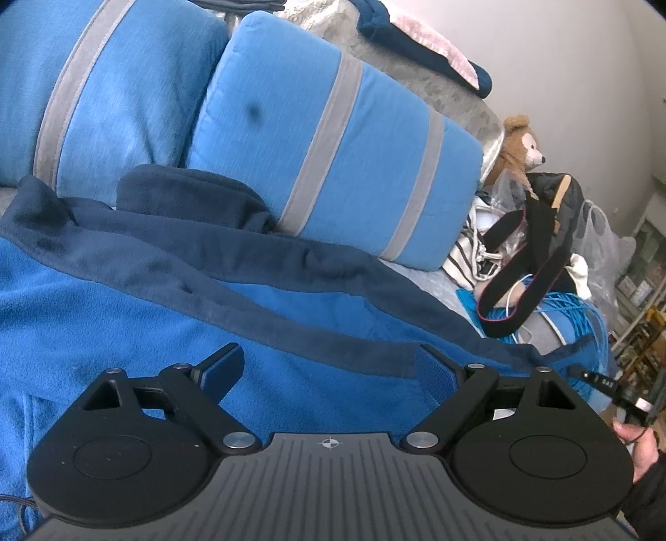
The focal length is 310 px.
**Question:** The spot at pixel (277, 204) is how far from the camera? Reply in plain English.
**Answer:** I'd say 417 millimetres.

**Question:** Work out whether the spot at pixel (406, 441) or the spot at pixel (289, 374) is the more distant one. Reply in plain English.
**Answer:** the spot at pixel (289, 374)

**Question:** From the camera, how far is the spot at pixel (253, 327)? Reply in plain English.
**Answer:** It's roughly 255 millimetres from the lens.

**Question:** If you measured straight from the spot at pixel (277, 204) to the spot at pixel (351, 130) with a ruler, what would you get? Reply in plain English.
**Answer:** Straight line: 158 millimetres.

